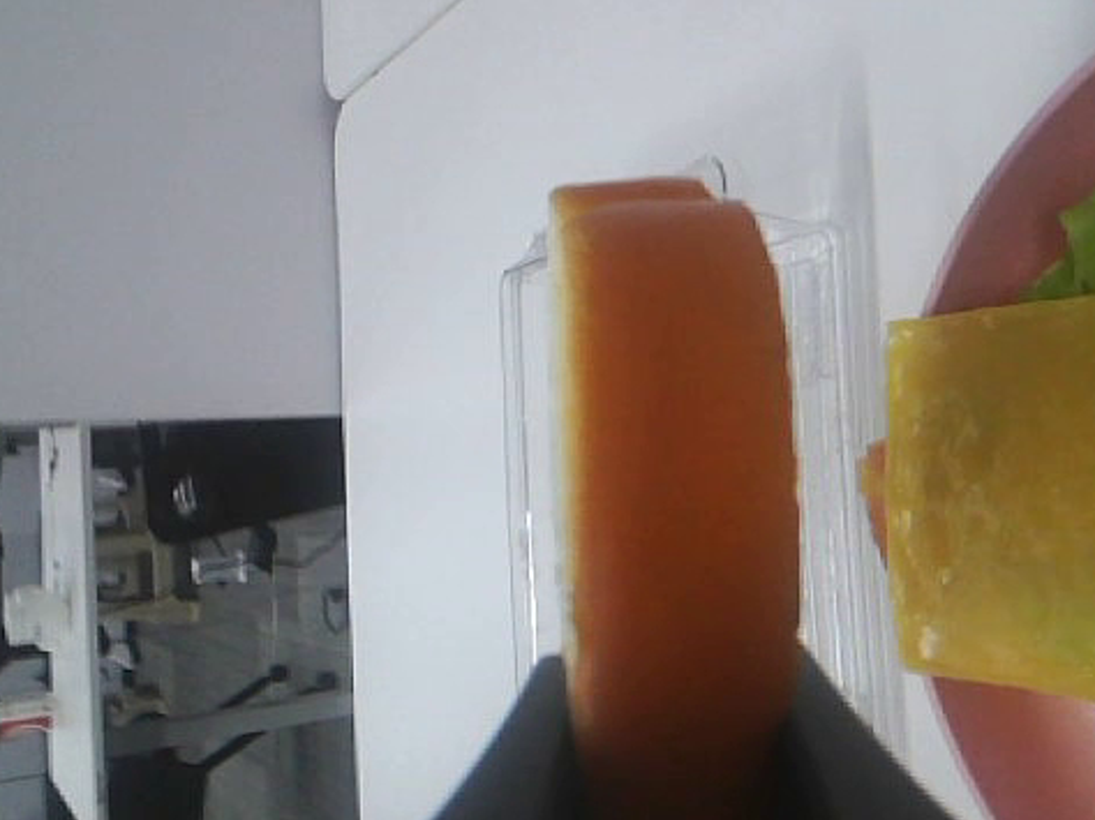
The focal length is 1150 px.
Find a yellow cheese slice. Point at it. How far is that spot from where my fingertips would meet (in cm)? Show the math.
Where the fingertips would meet: pixel (650, 731), depth ≈ 12.0 cm
Yellow cheese slice: pixel (1077, 507), depth ≈ 22.4 cm
Forward = object depth - fingertip depth = 22.4 - 12.0 = 10.4 cm
Right of the fingertips ≈ 8.2 cm
Down from the fingertips ≈ -1.7 cm
Straight-line distance = √(forward² + right² + down²) = √(10.4² + 8.2² + (-1.7)²) = 13.4 cm
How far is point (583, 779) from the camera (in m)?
0.095
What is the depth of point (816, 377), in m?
0.349
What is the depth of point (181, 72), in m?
0.686
